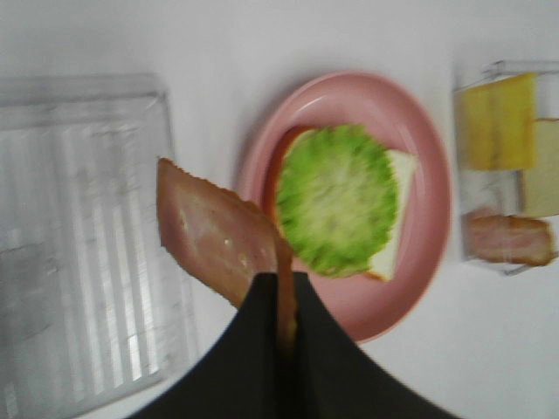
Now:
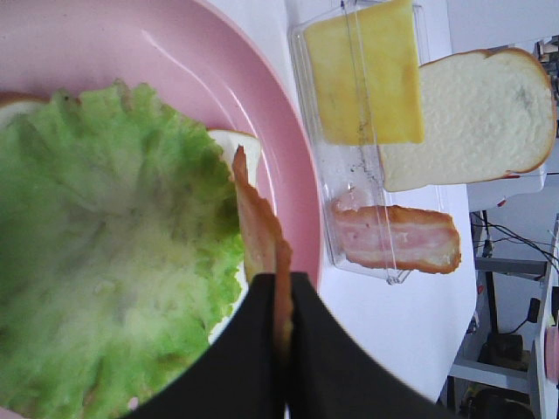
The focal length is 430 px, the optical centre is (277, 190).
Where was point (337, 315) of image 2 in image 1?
[462, 295]
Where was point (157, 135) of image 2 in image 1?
[360, 149]
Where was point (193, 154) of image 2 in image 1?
[375, 160]
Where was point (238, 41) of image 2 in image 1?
[410, 103]
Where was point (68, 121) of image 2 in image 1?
[325, 139]
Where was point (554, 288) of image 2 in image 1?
out of view
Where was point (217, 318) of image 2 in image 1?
[373, 250]
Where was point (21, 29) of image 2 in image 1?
[311, 99]
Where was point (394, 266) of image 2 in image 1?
[509, 261]
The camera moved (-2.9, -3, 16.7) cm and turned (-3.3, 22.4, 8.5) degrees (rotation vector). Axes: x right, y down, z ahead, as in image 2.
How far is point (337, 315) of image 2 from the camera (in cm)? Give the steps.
In image 1: (462, 295)
Lens distortion: small
Without the rotation = (462, 295) rotated by (3.3, -22.4, -8.5) degrees = (293, 247)
Shift in y = 247 − 315 = -68 px
Pixels from centre = 247 − 190 = 57 px
Depth = (focal length × move down − pixels from centre × move ahead) / shift = (430 × (-3) − 57 × 16.7) / (-68) = (-1290 − 951.9) / (-68) = -2241.9 / (-68) = 33.0 cm
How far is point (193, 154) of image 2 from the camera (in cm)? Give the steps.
In image 1: (375, 160)
Lens distortion: small
Without the rotation = (375, 160) rotated by (3.3, -22.4, -8.5) degrees = (198, 134)
Shift in y = 134 − 154 = -20 px
Pixels from centre = 134 − 190 = -56 px
Depth = (focal length × move down − pixels from centre × move ahead) / shift = (430 × (-3) − (-56) × 16.7) / (-20) = (-1290 − (-935.2)) / (-20) = -354.8 / (-20) = 17.7 cm
